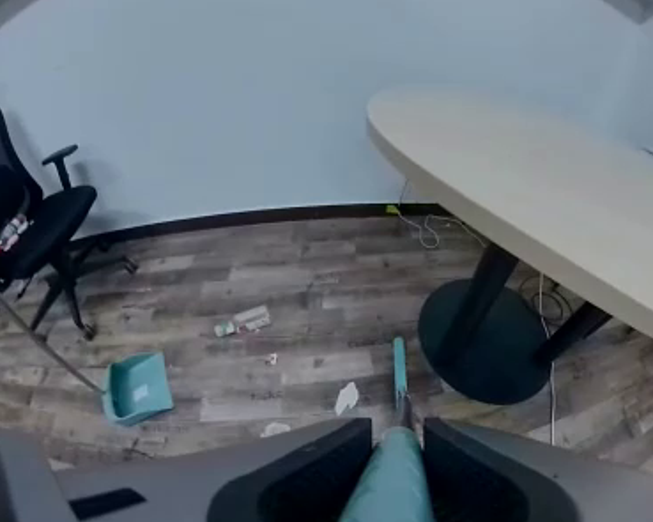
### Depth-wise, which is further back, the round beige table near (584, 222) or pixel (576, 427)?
pixel (576, 427)

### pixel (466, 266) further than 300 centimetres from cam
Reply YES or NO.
NO

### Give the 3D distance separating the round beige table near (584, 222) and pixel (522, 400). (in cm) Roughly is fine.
about 83 centimetres

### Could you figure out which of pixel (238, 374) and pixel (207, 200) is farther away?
pixel (207, 200)

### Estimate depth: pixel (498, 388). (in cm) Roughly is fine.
about 72 centimetres

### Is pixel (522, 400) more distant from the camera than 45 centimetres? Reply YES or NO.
YES

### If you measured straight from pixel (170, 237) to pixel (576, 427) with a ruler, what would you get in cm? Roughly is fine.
about 207 centimetres

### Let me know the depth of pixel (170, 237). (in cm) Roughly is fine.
about 148 centimetres

